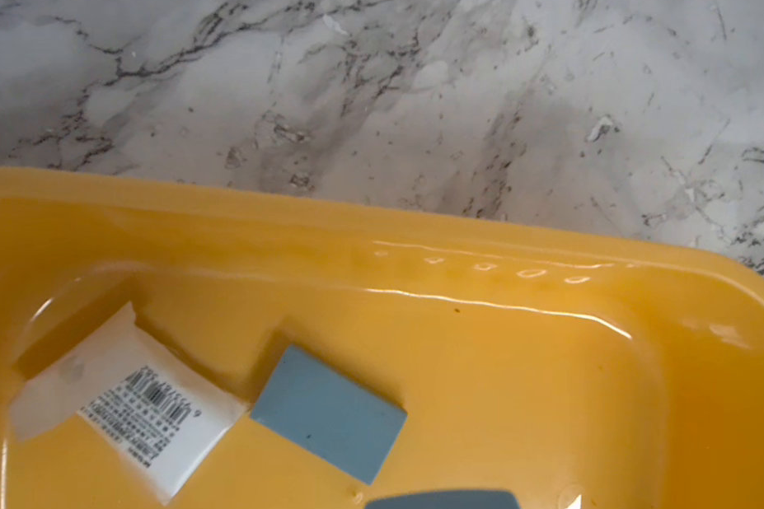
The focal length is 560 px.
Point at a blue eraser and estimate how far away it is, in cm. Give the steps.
Pixel: (318, 409)
Edges: (268, 379), (391, 449)
Apparent span = √((391 - 268)² + (449 - 379)²) = 142 px
True span ≈ 4.5 cm
Distance from the camera = focal length · true span / apparent span = 560 · 4.5 / 142 = 17.7 cm
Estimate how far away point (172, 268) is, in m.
0.178
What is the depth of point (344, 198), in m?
0.189
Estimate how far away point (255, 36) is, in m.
0.183
